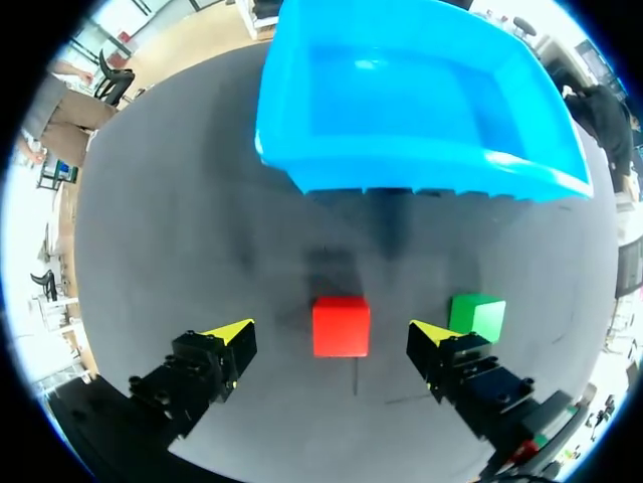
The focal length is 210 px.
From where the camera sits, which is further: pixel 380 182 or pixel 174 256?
pixel 174 256

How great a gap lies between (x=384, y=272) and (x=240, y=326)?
90 mm

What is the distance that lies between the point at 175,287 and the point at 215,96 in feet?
0.577

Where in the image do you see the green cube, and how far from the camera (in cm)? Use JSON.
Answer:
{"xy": [477, 314], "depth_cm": 10.0}

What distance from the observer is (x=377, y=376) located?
0.428 ft

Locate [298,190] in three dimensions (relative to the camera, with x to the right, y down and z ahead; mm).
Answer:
(-21, -36, 134)

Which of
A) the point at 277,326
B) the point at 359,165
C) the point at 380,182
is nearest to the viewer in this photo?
the point at 359,165

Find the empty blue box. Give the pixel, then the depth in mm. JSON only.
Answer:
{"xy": [402, 101], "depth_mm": 127}

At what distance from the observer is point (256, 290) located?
13.5 cm

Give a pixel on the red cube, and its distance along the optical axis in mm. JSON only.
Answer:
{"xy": [341, 325], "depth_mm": 104}

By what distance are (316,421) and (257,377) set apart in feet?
0.207

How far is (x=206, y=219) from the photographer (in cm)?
13.7

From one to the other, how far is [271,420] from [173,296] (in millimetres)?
136

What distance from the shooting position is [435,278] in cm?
13.0

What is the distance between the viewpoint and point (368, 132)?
0.418 feet

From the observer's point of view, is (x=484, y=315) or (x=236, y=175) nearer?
(x=484, y=315)

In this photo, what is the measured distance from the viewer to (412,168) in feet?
0.280

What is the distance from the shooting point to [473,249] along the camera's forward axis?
0.128 m

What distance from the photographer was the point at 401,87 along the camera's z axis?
12.6 cm

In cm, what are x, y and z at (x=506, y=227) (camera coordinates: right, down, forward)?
(14.2, -1.5, 12.7)
